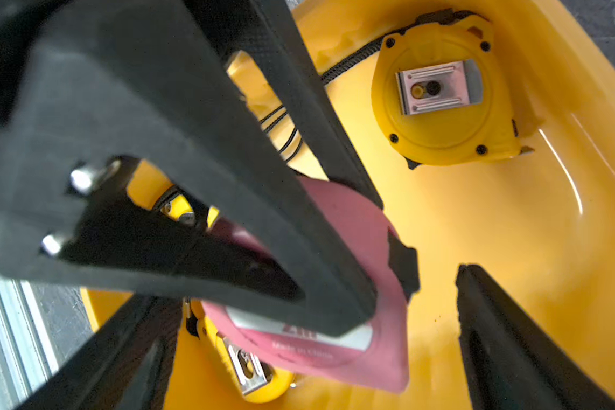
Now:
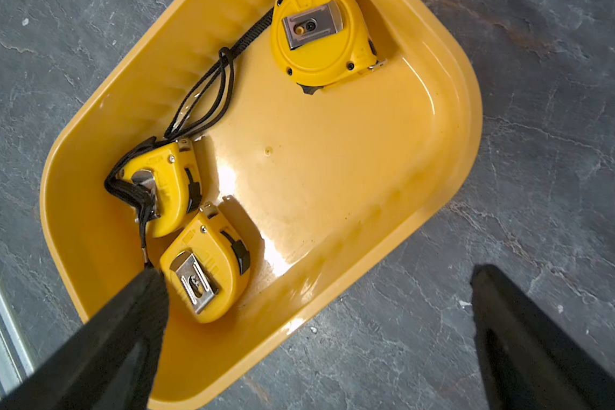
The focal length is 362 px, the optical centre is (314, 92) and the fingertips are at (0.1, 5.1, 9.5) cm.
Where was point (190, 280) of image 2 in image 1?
[239, 353]
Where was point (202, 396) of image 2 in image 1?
out of view
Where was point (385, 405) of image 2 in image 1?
out of view
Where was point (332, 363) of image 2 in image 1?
out of view
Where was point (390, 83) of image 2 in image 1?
[526, 174]
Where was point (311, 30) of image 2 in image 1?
[434, 94]
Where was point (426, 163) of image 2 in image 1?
[563, 291]
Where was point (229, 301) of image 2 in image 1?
[280, 390]
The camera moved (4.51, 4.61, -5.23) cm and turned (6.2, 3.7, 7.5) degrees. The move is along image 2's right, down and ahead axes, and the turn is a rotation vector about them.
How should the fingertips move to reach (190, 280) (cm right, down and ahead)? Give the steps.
Same point in image 1: (239, 353)
Lens distortion: small
Without the rotation = (239, 353) rotated by (-6.2, -3.7, -7.5) degrees = (248, 432)
Disparity in y = 432 - 280 = 152 px
Pixels from centre = 432 - 92 = 340 px
Depth = (focal length · move down - pixels from centre · move ahead) / disparity = (362 · 4.61 - 340 · (-5.23)) / 152 = (1668.82 - (-1778.2)) / 152 = 3447.02 / 152 = 22.7 cm
Right of the camera ≈ -7.8 cm
Down from the camera ≈ 11.0 cm
Offset = (right, down, depth) - fingertips = (-7.8, 11.0, 22.7) - (0.1, 5.1, 9.5) = (-7.9, 5.9, 13.2) cm
Between the fingers? no
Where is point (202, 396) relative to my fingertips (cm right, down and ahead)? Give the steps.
Same point in image 1: out of view, so can't triangulate
Depth ≈ 18.1 cm
Right of the camera ≈ -5.6 cm
Down from the camera ≈ 14.2 cm
Offset = (right, down, depth) - fingertips = (-5.6, 14.2, 18.1) - (0.1, 5.1, 9.5) = (-5.7, 9.1, 8.6) cm
Between the fingers? no
